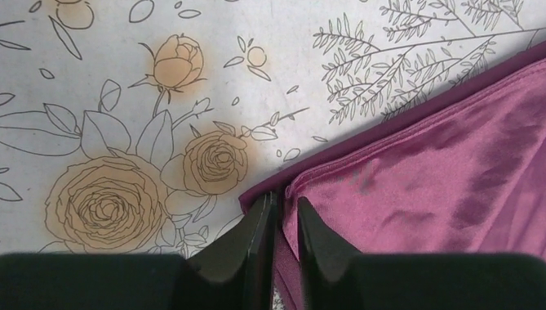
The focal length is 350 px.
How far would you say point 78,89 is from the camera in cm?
11.3

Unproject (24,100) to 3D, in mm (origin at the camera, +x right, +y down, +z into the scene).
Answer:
(-75, -16, 108)

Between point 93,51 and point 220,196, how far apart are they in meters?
0.07

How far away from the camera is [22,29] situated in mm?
103

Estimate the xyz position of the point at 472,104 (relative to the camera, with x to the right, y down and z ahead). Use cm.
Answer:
(11.1, -2.8, 18.8)

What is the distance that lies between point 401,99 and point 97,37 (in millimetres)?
134

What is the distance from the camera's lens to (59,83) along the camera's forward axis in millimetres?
110

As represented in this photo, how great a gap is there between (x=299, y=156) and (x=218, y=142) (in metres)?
0.04

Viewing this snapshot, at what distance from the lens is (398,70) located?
166 mm

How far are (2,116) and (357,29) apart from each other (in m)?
0.13

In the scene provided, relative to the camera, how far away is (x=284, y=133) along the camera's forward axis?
0.15m

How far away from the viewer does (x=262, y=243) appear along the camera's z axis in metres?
0.09

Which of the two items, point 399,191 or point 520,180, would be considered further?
point 520,180

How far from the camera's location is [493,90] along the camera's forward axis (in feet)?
0.63

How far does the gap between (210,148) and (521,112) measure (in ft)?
0.64

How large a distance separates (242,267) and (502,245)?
0.24 metres

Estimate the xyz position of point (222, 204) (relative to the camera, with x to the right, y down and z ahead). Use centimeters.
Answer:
(-2.1, 2.0, 14.5)

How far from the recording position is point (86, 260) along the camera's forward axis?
1.39 inches

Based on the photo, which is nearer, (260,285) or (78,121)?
(260,285)

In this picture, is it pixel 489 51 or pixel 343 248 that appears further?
pixel 489 51

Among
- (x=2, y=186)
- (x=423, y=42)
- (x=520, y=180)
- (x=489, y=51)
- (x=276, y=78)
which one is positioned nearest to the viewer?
(x=2, y=186)

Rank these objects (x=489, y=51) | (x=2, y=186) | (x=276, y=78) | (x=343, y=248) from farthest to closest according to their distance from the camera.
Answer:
(x=489, y=51), (x=276, y=78), (x=2, y=186), (x=343, y=248)

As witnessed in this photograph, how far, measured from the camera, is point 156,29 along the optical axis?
11.8 centimetres
